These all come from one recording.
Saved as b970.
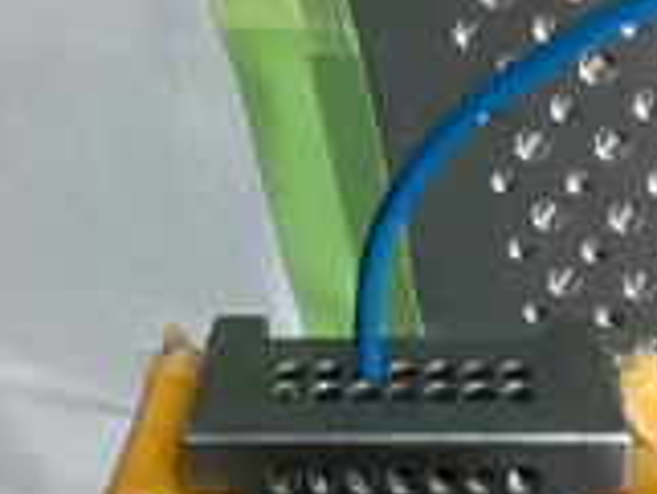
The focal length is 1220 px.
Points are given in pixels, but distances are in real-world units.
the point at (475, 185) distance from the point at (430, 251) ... 28 millimeters
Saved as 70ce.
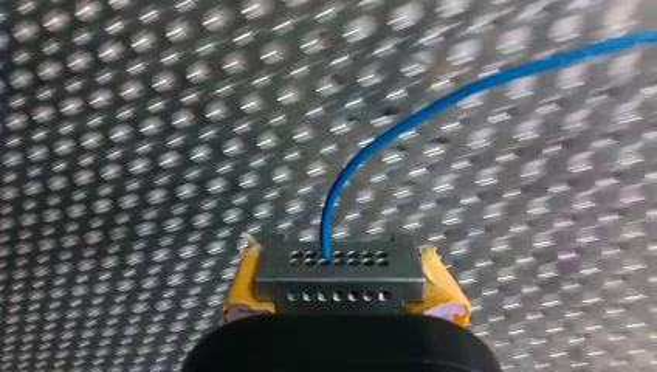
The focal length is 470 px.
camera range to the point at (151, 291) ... 311 millimeters
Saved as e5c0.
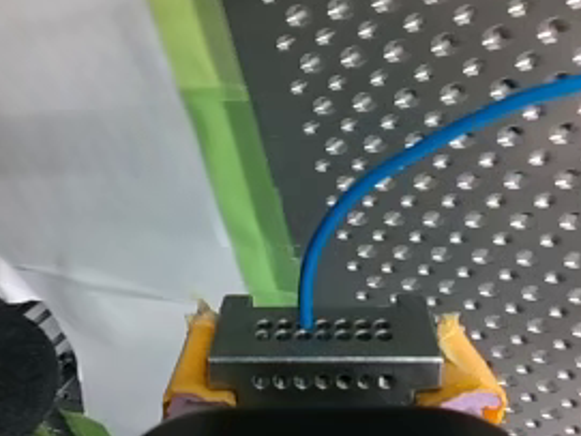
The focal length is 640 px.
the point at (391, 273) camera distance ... 329 millimeters
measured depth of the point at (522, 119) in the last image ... 253 millimeters
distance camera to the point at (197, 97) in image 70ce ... 230 millimeters
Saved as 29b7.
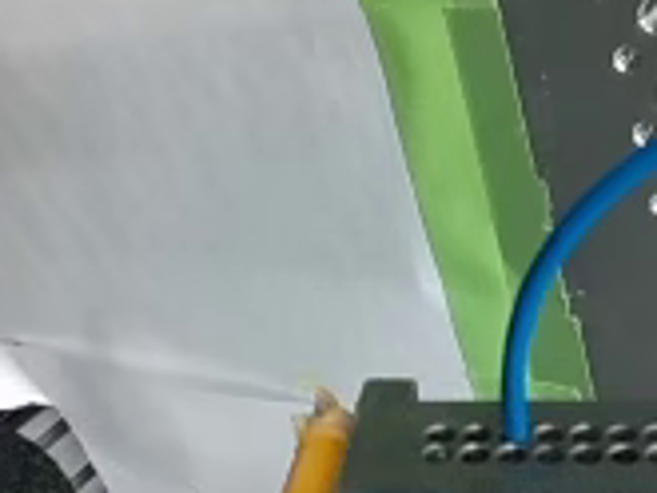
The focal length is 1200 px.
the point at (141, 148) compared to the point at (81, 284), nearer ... the point at (141, 148)
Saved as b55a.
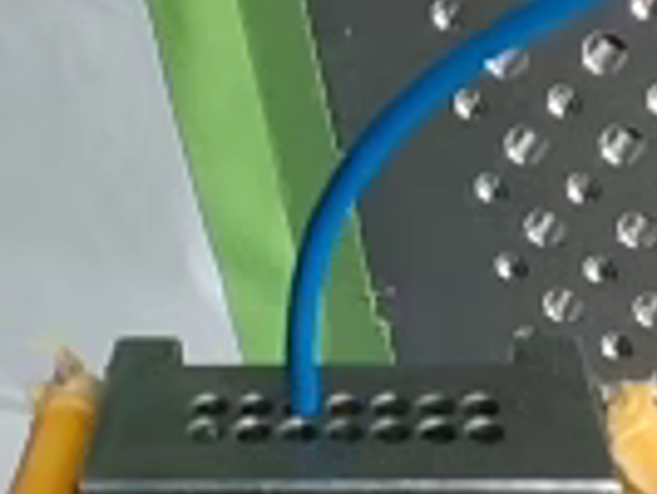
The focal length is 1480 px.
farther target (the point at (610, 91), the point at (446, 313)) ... the point at (446, 313)
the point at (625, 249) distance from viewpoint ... 303 millimeters
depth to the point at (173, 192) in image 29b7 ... 420 millimeters
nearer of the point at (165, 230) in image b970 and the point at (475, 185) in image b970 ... the point at (475, 185) in image b970
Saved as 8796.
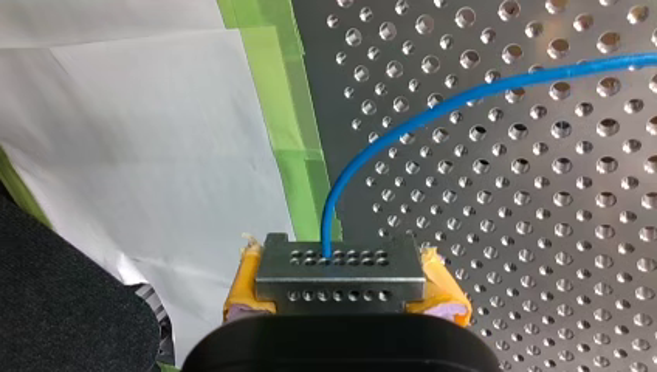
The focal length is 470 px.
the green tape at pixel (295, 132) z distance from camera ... 306 millimeters
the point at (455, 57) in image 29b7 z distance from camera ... 305 millimeters
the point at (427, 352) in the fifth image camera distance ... 344 millimeters
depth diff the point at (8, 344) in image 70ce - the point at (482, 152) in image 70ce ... 164 millimeters
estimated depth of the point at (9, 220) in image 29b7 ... 497 millimeters
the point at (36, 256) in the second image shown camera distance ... 315 millimeters
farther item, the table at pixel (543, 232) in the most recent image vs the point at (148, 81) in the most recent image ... the point at (148, 81) in the most recent image
